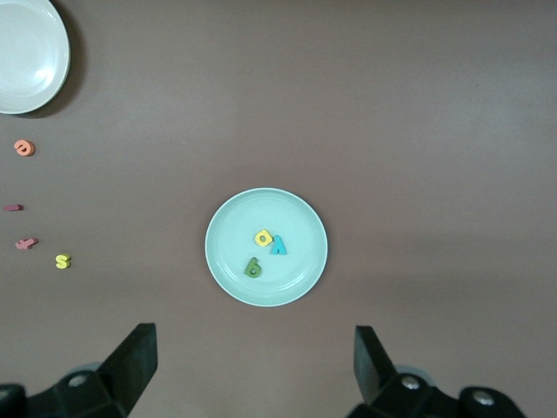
Measured across, the blue plate at (277, 211) comes to 7.7 inches.
The camera is separated from the blue plate at (277, 211) by 21.8 inches.
The camera sees the cream-white plate at (33, 37) at a depth of 20.4 inches.
